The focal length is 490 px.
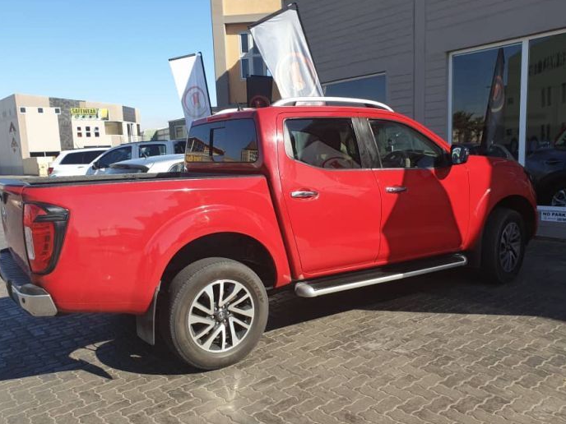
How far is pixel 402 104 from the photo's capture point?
9.74m

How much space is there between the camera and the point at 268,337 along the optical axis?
429 cm

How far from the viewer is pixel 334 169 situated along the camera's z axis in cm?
420

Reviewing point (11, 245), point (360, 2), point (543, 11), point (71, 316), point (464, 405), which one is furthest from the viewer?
point (360, 2)

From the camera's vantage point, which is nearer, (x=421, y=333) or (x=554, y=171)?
(x=421, y=333)

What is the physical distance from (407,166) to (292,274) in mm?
1604

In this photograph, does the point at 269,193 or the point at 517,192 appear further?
the point at 517,192

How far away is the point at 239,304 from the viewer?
3725 mm

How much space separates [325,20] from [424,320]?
8.38 m

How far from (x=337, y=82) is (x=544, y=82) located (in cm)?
441

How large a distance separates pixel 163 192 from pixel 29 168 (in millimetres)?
55705

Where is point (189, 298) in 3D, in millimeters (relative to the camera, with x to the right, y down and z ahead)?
(-664, 617, 3448)

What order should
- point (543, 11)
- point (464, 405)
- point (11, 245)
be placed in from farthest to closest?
point (543, 11)
point (11, 245)
point (464, 405)

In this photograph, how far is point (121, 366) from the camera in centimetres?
378

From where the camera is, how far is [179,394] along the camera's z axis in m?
3.31

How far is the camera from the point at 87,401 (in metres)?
3.26

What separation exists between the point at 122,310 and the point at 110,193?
0.81m

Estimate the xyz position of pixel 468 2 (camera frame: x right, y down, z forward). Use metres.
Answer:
(3.19, -3.60, 8.51)

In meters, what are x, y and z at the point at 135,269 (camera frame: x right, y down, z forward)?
(-0.99, 0.38, 3.25)

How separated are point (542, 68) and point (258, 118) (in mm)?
6146

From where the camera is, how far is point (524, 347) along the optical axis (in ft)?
12.7

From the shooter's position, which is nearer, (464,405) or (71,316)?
(464,405)

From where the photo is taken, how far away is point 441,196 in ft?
15.8
